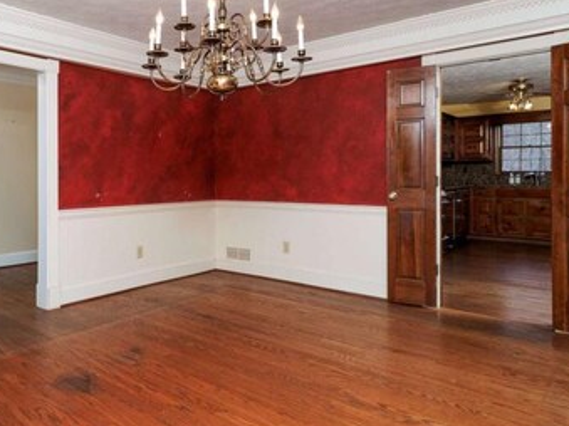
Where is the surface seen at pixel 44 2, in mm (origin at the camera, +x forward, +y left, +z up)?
(3441, 1951, 1720)

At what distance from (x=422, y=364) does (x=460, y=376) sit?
234 millimetres

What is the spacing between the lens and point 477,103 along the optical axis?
963 cm

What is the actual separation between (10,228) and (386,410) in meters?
5.48

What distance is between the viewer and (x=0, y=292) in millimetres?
4559

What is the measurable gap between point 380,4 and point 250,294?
298 cm

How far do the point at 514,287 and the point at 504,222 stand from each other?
4211 mm

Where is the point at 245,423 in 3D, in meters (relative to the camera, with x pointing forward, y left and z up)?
(2.44, 0.22, -1.05)

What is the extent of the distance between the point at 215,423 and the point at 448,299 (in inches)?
133

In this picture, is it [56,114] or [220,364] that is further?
[56,114]

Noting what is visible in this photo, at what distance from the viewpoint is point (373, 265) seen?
5.09m

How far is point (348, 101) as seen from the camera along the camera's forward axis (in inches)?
202

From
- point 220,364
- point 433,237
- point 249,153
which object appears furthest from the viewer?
point 249,153

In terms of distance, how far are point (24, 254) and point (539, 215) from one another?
8.67 m

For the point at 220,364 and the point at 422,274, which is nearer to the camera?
the point at 220,364

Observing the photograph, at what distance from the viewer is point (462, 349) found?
3.74 m

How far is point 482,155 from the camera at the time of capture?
9.85 metres

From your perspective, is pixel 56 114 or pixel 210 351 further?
pixel 56 114

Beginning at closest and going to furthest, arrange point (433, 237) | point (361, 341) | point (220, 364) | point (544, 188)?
1. point (220, 364)
2. point (361, 341)
3. point (433, 237)
4. point (544, 188)

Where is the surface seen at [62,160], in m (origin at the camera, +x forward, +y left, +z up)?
(4.16, 2.12, 0.50)

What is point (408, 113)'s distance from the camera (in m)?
4.75

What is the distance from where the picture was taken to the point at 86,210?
441cm

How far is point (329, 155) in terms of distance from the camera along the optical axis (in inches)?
208
